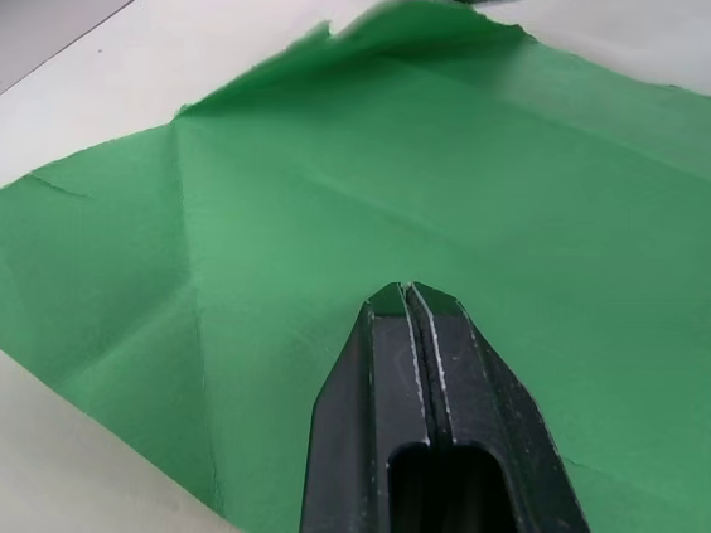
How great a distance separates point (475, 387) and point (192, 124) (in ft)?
0.346

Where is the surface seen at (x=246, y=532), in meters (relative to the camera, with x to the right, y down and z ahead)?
(-0.018, 0.043, 0.080)

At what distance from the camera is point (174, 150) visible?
126 mm

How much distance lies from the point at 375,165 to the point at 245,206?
3.5 centimetres

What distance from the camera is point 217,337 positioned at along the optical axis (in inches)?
3.93

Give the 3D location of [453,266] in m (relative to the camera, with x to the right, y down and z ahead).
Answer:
(0.022, 0.000, 0.111)

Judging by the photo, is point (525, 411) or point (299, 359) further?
point (299, 359)

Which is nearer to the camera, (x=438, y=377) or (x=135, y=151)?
(x=438, y=377)

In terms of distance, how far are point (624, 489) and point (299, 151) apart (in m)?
0.103

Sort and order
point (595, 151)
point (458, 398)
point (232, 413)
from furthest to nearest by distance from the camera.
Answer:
1. point (595, 151)
2. point (232, 413)
3. point (458, 398)

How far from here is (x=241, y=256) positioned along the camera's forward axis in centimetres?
11.1

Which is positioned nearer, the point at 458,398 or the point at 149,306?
the point at 458,398

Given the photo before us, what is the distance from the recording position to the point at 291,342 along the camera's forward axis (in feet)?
0.316

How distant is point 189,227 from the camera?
114 mm

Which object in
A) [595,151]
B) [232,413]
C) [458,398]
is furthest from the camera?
[595,151]

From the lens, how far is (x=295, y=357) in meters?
0.094

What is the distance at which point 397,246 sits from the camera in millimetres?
114

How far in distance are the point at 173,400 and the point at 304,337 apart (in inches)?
1.05

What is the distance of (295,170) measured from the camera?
0.416 ft

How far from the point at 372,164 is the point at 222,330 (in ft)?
0.189

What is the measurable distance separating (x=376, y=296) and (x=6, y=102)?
7.20 inches

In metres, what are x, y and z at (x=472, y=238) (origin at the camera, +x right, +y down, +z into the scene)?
(0.028, -0.007, 0.117)

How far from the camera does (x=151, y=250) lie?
10.9cm
